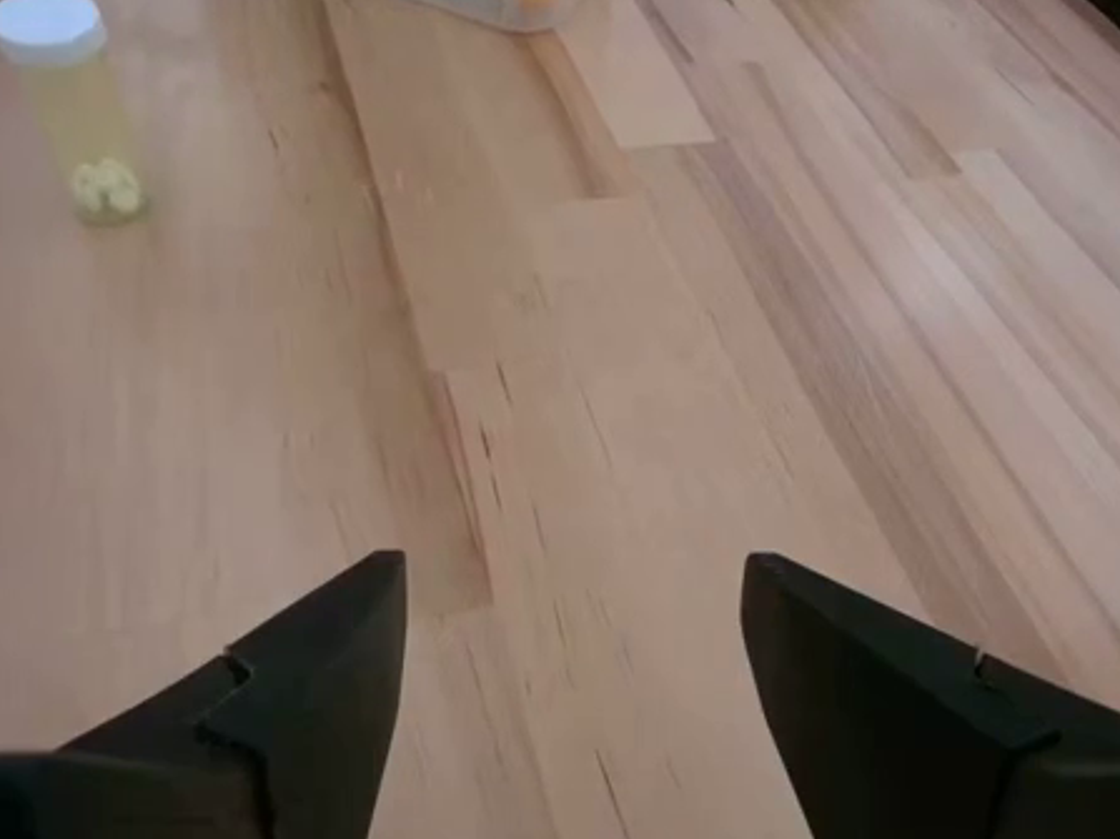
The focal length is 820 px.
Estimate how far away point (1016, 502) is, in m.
0.238
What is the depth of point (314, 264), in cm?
25.7
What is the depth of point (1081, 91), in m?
0.369
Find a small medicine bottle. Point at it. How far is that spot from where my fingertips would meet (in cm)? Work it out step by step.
Where the fingertips would meet: pixel (586, 584), depth ≈ 10.9 cm
Small medicine bottle: pixel (48, 28), depth ≈ 21.0 cm
Forward = object depth − fingertip depth = 21.0 − 10.9 = 10.1 cm
Right of the fingertips ≈ -13.0 cm
Down from the fingertips ≈ -12.7 cm
Total distance = √(forward² + right² + down²) = √(10.1² + (-13.0)² + (-12.7)²) = 20.8 cm
